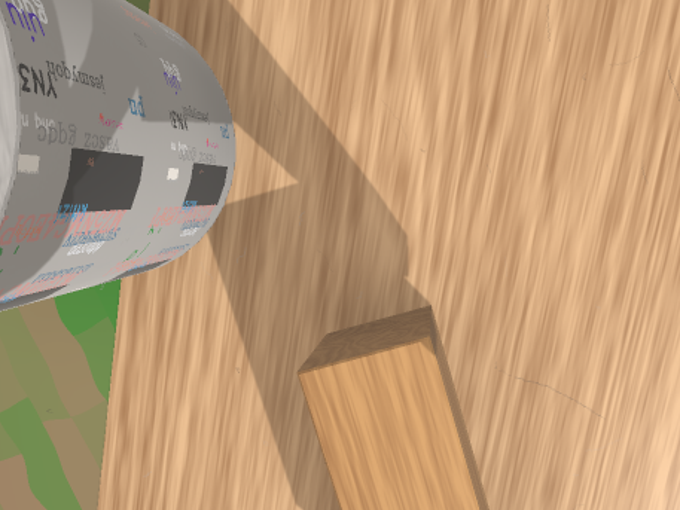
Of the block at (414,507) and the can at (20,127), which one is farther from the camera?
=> the block
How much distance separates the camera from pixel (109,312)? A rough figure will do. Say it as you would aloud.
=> twenty-one centimetres
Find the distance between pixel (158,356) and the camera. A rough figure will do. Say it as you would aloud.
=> twenty-one centimetres
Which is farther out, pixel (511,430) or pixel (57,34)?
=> pixel (511,430)
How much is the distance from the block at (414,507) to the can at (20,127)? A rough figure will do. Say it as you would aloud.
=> eleven centimetres
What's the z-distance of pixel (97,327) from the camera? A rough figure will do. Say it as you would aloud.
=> twenty-one centimetres
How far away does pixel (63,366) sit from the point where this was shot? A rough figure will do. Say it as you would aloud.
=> twenty-two centimetres
